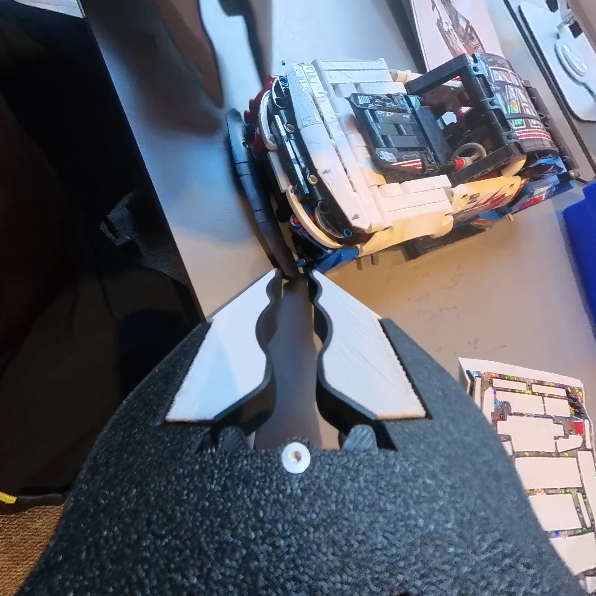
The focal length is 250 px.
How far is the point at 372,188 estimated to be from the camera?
0.14 metres

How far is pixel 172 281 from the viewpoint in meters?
0.23

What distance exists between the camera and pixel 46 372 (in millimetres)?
168

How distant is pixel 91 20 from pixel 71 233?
141mm

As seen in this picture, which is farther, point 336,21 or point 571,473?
point 336,21

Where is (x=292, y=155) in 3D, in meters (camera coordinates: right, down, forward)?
(-0.003, -0.075, 0.132)

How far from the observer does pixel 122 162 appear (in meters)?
0.28

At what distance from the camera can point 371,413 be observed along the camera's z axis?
0.06m

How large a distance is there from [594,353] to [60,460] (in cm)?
48.0

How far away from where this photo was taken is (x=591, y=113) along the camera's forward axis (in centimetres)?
41.3

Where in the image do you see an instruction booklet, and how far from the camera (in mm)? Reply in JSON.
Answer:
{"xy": [451, 32], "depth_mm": 297}

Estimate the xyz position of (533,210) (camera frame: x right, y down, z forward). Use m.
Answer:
(0.265, -0.099, 0.282)

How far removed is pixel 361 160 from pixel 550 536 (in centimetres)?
29.1

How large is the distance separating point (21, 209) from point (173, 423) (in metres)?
0.19

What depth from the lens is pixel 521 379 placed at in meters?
0.21

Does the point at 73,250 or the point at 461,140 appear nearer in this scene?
the point at 461,140

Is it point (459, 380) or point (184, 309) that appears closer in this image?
point (459, 380)

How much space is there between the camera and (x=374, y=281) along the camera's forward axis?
0.595 ft
